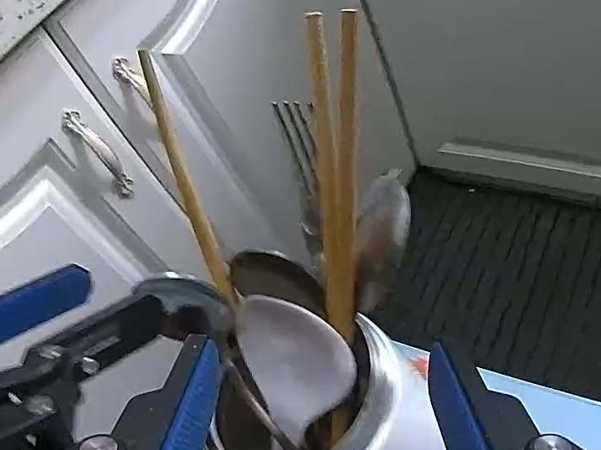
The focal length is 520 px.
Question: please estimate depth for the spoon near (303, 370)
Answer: 194 millimeters.

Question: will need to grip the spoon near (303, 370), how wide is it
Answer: 54 millimeters.

